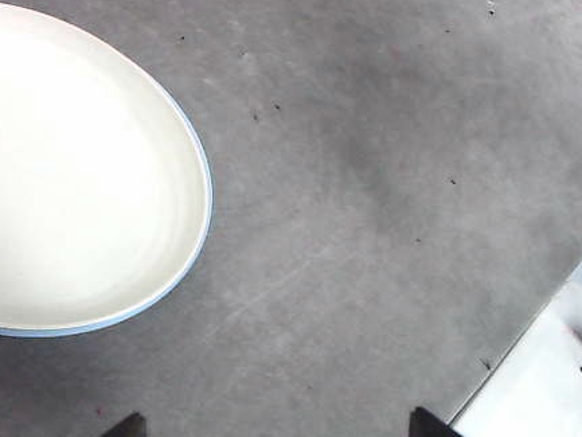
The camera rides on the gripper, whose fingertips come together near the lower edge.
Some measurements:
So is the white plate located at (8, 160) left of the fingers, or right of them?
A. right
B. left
B
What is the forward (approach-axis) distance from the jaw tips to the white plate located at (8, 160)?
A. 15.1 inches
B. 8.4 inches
B
